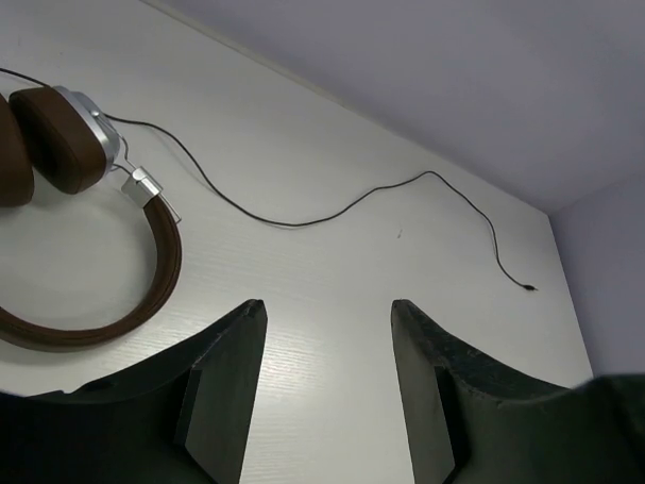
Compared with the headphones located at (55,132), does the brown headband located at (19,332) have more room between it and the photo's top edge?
yes
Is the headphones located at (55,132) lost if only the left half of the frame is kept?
no
